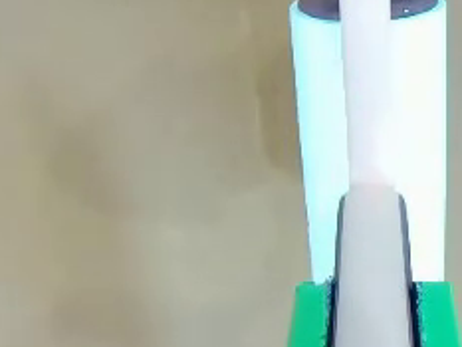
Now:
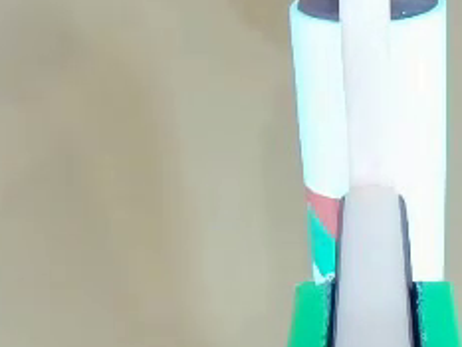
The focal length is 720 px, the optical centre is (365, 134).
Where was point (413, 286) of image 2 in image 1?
on the gripper
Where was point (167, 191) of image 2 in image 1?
[164, 322]
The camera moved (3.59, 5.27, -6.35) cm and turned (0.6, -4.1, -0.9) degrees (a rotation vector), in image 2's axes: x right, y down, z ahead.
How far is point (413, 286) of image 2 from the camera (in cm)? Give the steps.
In image 1: it moves with the camera, so can't triangulate
Depth ≈ 14.7 cm
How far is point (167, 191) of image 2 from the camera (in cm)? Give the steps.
In image 1: (164, 322)
Lens distortion: too large to triangulate
Depth ≈ 35.8 cm
